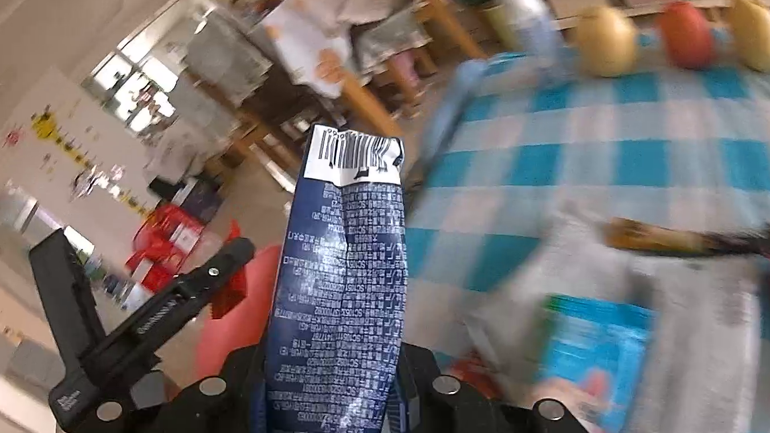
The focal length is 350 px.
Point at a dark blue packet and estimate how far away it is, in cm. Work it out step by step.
Pixel: (341, 310)
Edges: (268, 329), (398, 351)
Span in the image = √((398 − 268)² + (351 − 329)²) = 132 px
Real span ≈ 3.4 cm
Depth = focal length × real span / span in the image = 350 × 3.4 / 132 = 9.0 cm
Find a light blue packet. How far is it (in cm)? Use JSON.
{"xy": [600, 356], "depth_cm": 14.3}
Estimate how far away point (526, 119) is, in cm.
34.3
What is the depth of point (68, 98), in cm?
248.4
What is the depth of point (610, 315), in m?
0.154
